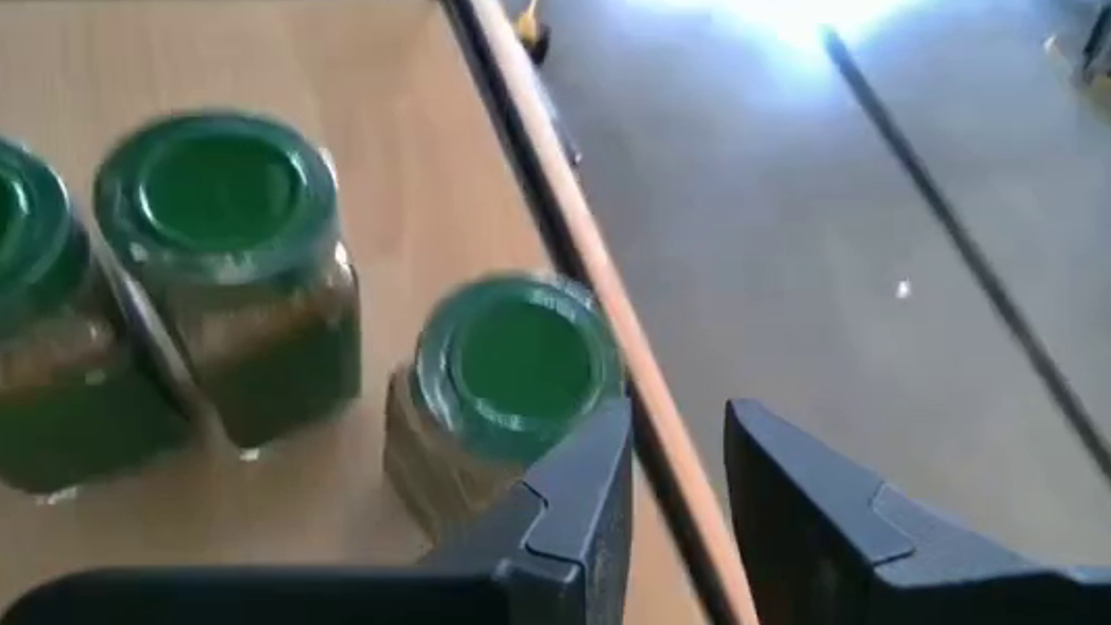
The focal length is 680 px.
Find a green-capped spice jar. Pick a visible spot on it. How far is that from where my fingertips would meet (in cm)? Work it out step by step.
Where the fingertips would meet: pixel (684, 421), depth ≈ 10.9 cm
Green-capped spice jar: pixel (215, 194), depth ≈ 13.6 cm
Forward = object depth − fingertip depth = 13.6 − 10.9 = 2.7 cm
Right of the fingertips ≈ -9.2 cm
Down from the fingertips ≈ -4.1 cm
Straight-line distance = √(forward² + right² + down²) = √(2.7² + (-9.2)² + (-4.1)²) = 10.4 cm
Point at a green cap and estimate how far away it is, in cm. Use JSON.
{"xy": [15, 261], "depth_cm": 11.9}
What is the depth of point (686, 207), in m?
1.50
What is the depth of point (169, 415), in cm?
18.2
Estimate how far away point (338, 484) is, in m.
0.22
